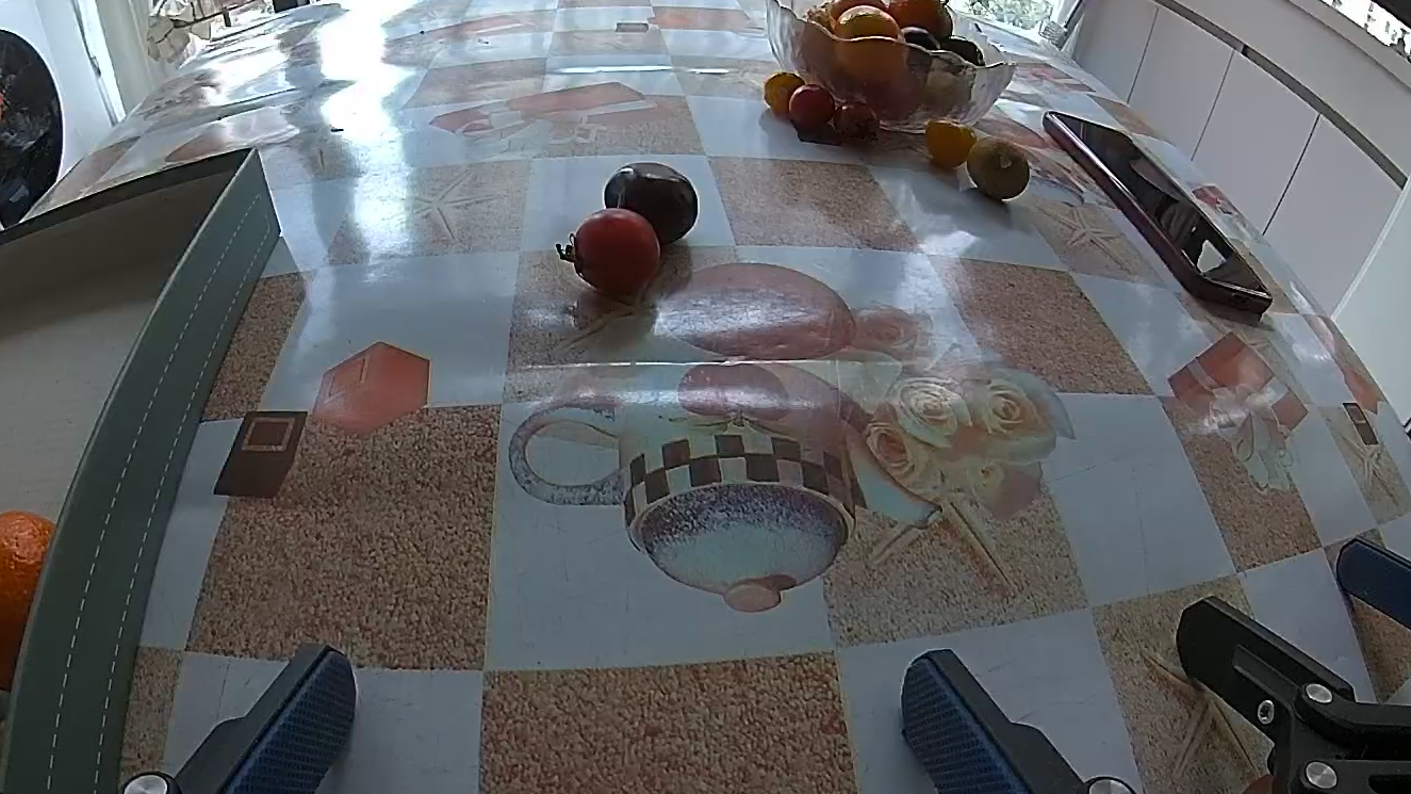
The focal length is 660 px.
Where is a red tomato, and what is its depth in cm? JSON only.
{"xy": [616, 247], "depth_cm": 16.3}
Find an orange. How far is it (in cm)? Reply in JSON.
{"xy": [864, 21], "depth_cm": 22.2}
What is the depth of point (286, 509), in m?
0.13
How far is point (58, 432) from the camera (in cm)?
14.4
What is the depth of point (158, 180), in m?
0.17
